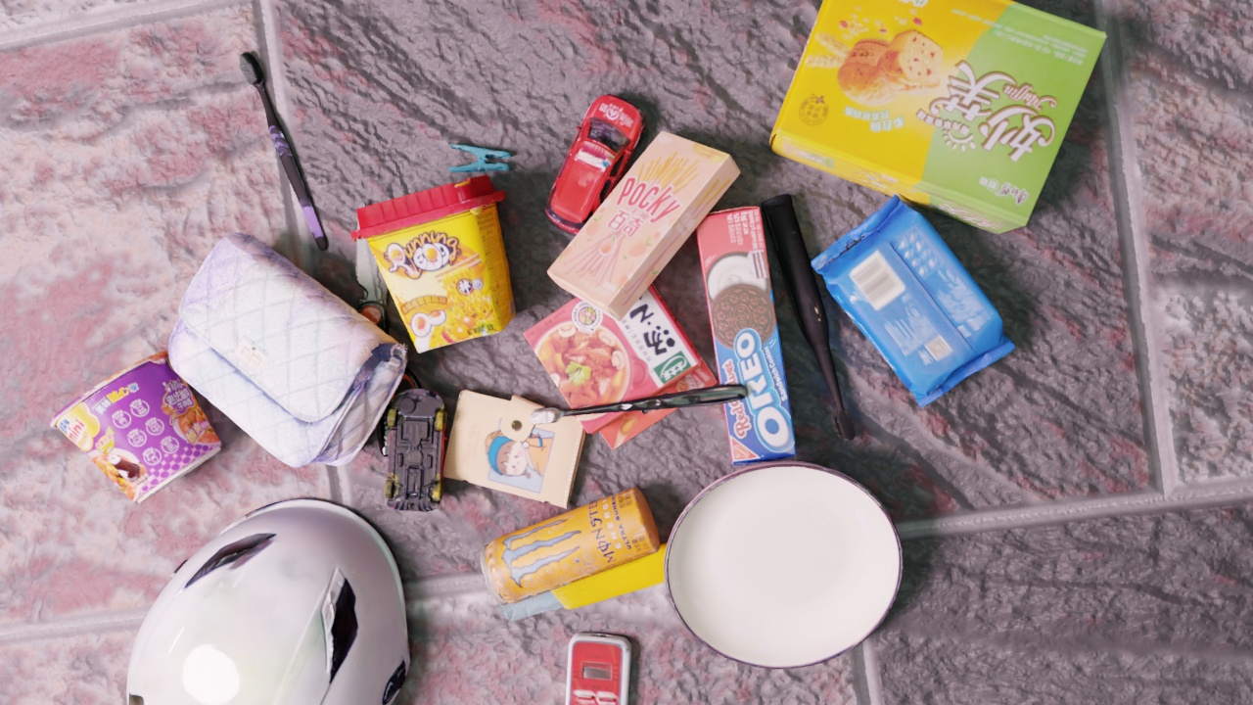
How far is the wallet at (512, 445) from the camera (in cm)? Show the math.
Opposite edges: (451, 428), (578, 461)
Physical size ~ 11.6 cm
Apparent size = sqrt((578 - 451)**2 + (461 - 428)**2) = 131 px
Focal length ~ 900 px
Distance from the camera = focal length * physical size / apparent size = 900 * 11.6 / 131 = 79.7 cm
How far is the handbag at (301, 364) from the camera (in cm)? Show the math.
Opposite edges: (186, 289), (375, 427)
Physical size ~ 19.7 cm
Apparent size = sqrt((375 - 186)**2 + (427 - 289)**2) = 234 px
Distance from the camera = focal length * physical size / apparent size = 900 * 19.7 / 234 = 75.8 cm
